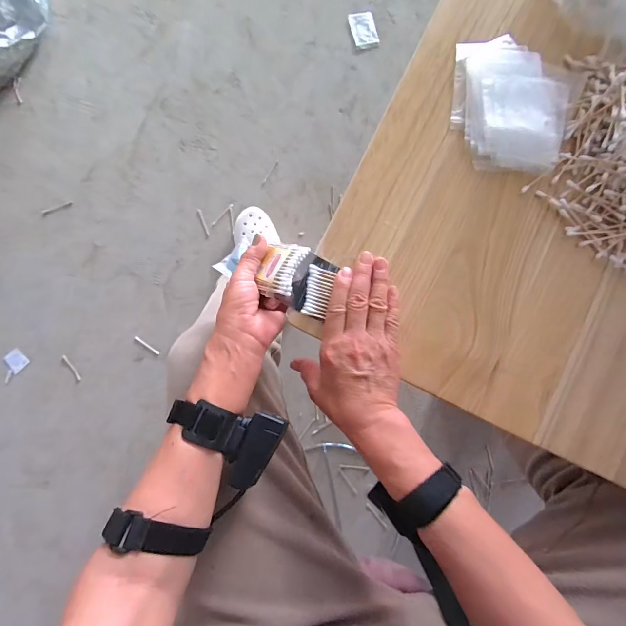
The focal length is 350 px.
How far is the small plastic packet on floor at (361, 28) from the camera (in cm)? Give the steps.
Edge pixels: (358, 12), (368, 49)
Physical span ≈ 10.5 cm
Span in pixels = √((368 - 358)² + (49 - 12)²) = 38 px
Depth = focal length · physical span / span in pixels = 350 · 10.5 / 38 = 96.7 cm
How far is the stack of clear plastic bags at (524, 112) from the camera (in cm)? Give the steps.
Edge pixels: (507, 34), (507, 170)
Physical span ≈ 15.1 cm
Span in pixels = 170 - 34 = 136 px
Depth = focal length · physical span / span in pixels = 350 · 15.1 / 136 = 38.9 cm
